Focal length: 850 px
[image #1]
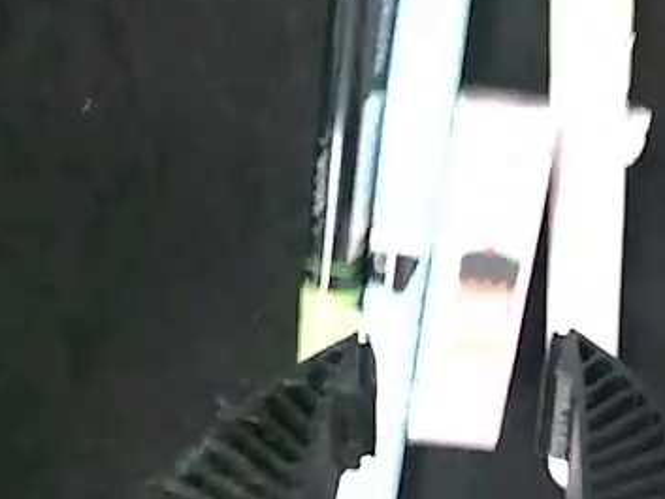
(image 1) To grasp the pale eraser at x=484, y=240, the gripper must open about 1.8 centimeters.
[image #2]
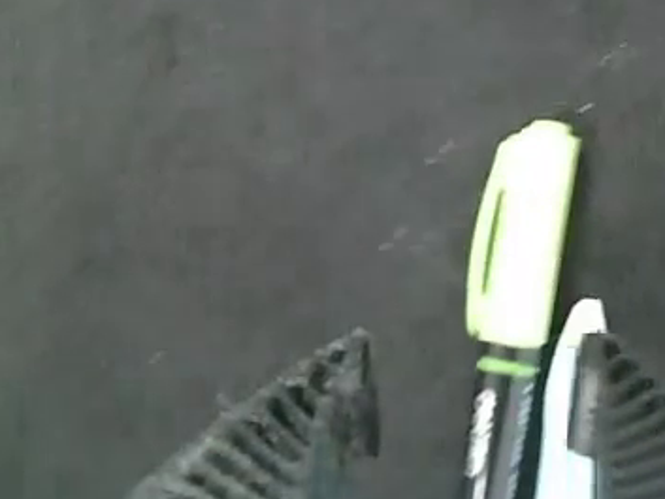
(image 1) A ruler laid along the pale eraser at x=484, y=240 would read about 6.8 centimeters.
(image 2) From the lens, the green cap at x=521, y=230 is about 16.3 centimeters away.
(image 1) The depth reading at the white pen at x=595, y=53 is 14.1 centimeters.
